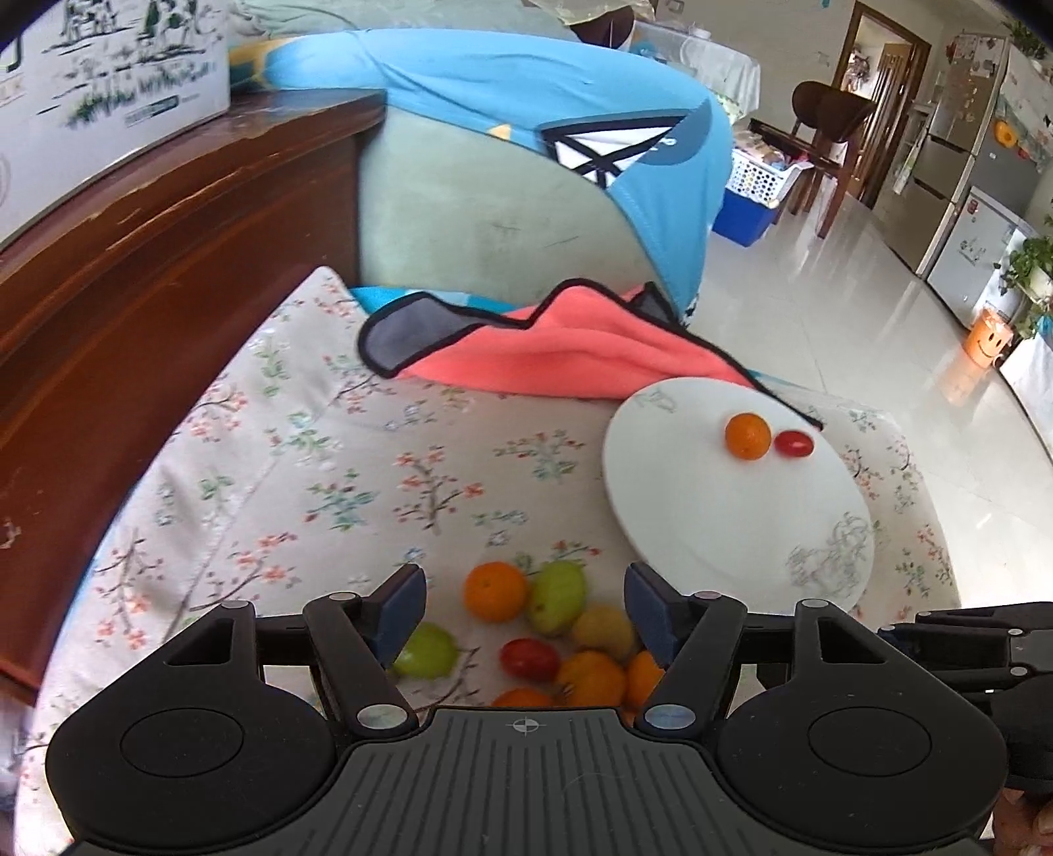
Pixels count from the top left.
Give me the longest visible dimension of the green fruit at [557, 596]. [cm] Reply in plain English. Roughly 3.6 cm at its longest.
The green fruit at [557, 596] — how wide is it in reality? [cm] Reply in plain English. Best guess: 2.6 cm.
Compare the floral cloth at [308, 473] with the green fruit at [557, 596]: which one is closer to the camera? Reply in plain English. Going with the green fruit.
How much distance separates the camera from the white plate? [cm] Reply in plain English. 28.6 cm or so.
Distance of the white plate at [776, 530] relative to the green fruit at [557, 596]? [cm] Reply in plain English. That's roughly 16.2 cm.
